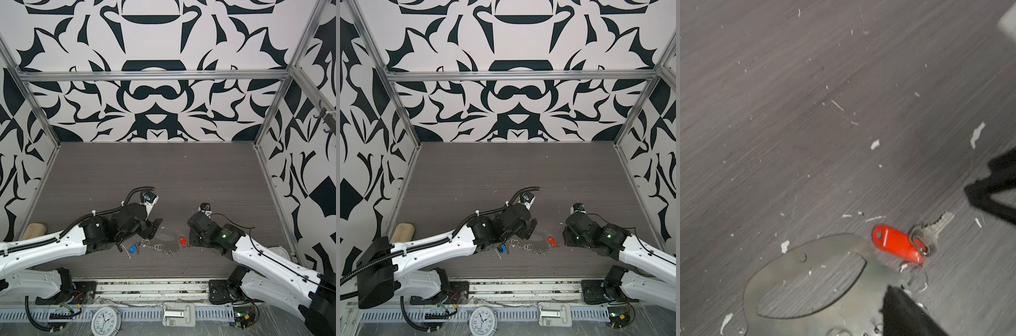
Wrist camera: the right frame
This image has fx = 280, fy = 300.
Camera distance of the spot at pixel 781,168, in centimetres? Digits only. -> 28.2
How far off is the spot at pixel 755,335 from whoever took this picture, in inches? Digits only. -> 9.1
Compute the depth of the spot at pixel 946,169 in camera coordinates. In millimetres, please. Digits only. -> 328
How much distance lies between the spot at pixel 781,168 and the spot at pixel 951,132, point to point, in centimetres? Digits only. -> 18.7
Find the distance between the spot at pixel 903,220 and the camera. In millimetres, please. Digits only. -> 298
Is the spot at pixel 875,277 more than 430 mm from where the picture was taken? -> no
